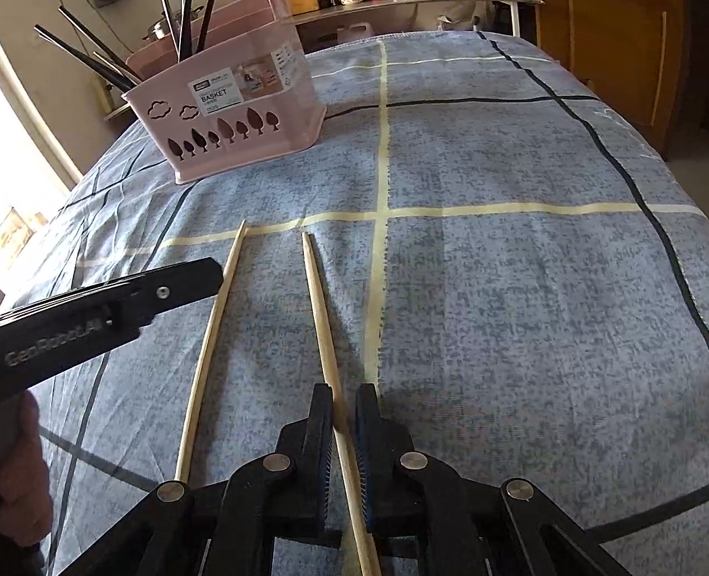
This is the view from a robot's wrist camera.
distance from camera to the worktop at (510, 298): 5.4 inches
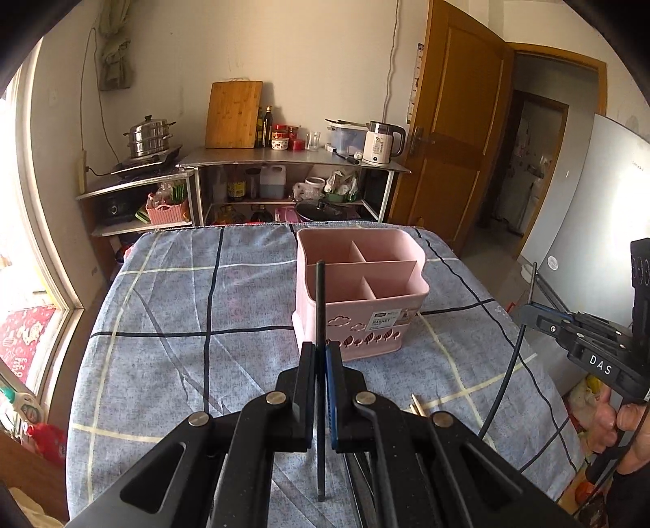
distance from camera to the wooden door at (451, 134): 46.8 inches
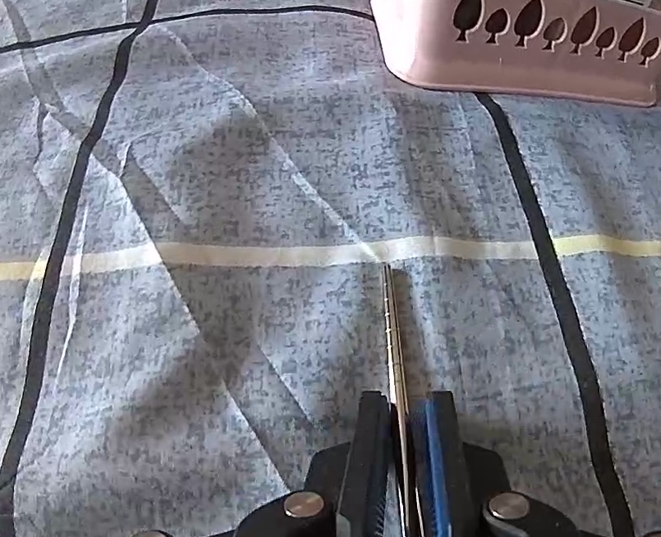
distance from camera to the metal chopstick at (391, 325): 5.5 inches
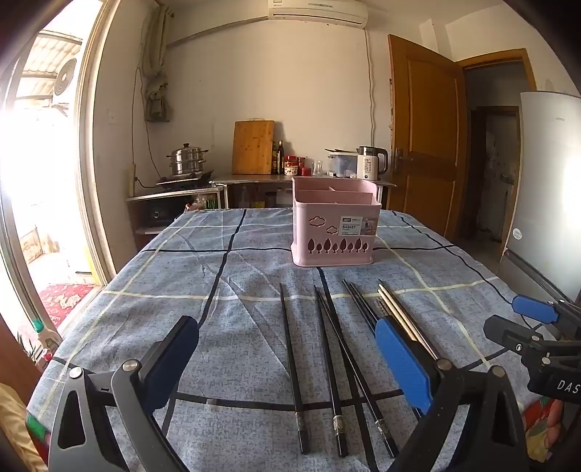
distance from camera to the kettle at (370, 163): 49.9 inches
